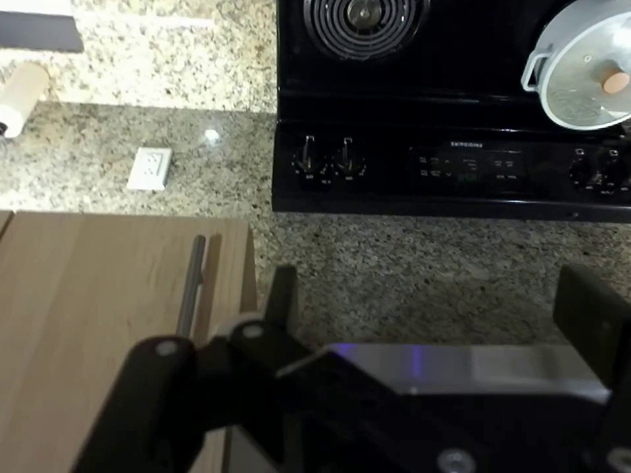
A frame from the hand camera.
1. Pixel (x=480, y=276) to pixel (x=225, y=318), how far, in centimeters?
57.5 cm
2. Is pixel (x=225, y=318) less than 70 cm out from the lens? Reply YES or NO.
YES
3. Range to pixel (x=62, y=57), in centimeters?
101.3 cm
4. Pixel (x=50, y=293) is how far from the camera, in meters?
0.476 m
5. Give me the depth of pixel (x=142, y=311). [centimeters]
47.0 cm
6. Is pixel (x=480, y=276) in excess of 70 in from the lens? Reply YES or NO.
NO
